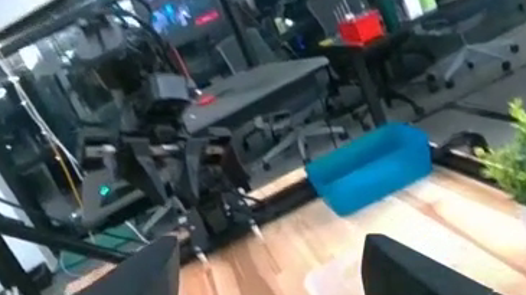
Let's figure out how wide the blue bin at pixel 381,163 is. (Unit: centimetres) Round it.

19 cm, roughly.

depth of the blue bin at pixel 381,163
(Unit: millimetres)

730 mm, roughly.

